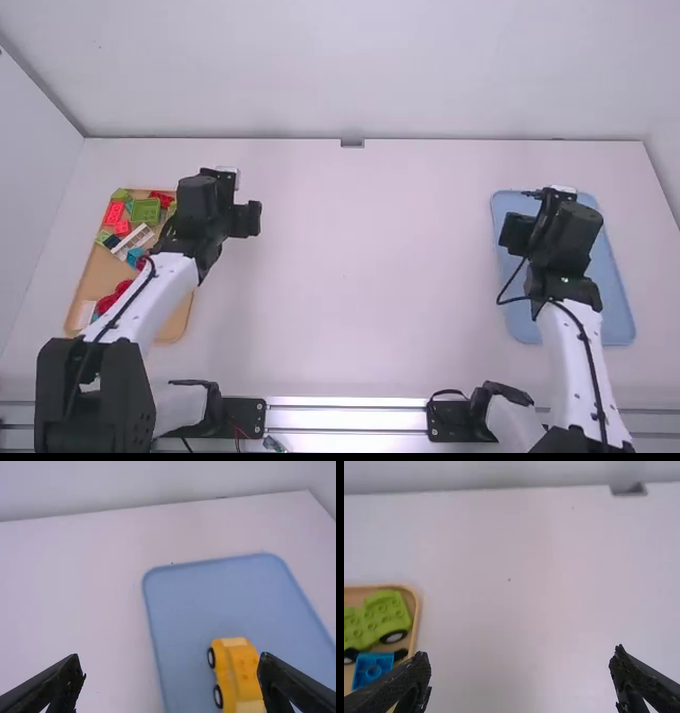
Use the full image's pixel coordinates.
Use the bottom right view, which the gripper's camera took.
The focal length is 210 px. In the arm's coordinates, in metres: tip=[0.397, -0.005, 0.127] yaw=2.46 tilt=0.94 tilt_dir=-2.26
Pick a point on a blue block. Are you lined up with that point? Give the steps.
Blue block: pixel (372, 669)
Going straight down, the gripper lands at: (515, 682)
Offset right in the picture ≈ -0.152 m
Offset up in the picture ≈ 0.010 m
Picture right, in the arm's axes = (cos(yaw), sin(yaw)) = (cos(2.46), sin(2.46)) = (-0.777, 0.630)
Picture up, in the arm's axes = (-sin(yaw), cos(yaw)) = (-0.630, -0.777)
Move = offset right * picture right + offset up * picture up = -0.152 * (-0.777, 0.630) + 0.010 * (-0.630, -0.777) = (0.112, -0.104) m
Target = tip + move = (0.397, -0.005) + (0.112, -0.104) = (0.509, -0.109) m
Length of the move = sqrt(0.112^2 + (-0.104)^2) = 0.153 m
Lined up (within 0.02 m)? 0.153 >= 0.02, so no
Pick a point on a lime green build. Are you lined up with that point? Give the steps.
Lime green build: pixel (389, 613)
Going straight down, the gripper lands at: (515, 682)
Offset right in the picture ≈ -0.150 m
Offset up in the picture ≈ 0.073 m
Picture right, in the arm's axes = (cos(yaw), sin(yaw)) = (cos(2.46), sin(2.46)) = (-0.777, 0.630)
Picture up, in the arm's axes = (-sin(yaw), cos(yaw)) = (-0.630, -0.777)
Move = offset right * picture right + offset up * picture up = -0.150 * (-0.777, 0.630) + 0.073 * (-0.630, -0.777) = (0.071, -0.151) m
Target = tip + move = (0.397, -0.005) + (0.071, -0.151) = (0.468, -0.156) m
Length of the move = sqrt(0.071^2 + (-0.151)^2) = 0.167 m
Lined up (within 0.02 m)? 0.167 >= 0.02, so no
